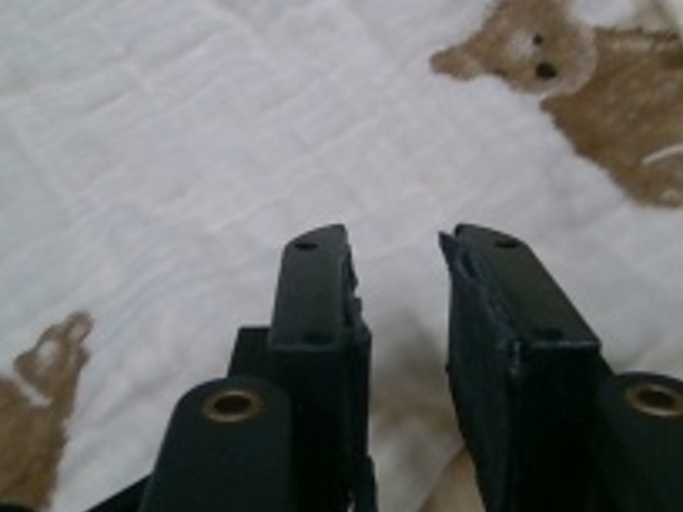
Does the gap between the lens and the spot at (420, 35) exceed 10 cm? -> Yes.
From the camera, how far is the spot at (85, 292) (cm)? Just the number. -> 15.8
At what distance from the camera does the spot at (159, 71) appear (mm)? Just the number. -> 186
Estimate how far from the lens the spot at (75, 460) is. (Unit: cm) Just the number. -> 14.1
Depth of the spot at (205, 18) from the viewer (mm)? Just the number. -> 194
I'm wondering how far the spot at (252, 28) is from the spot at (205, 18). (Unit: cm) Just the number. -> 1.4
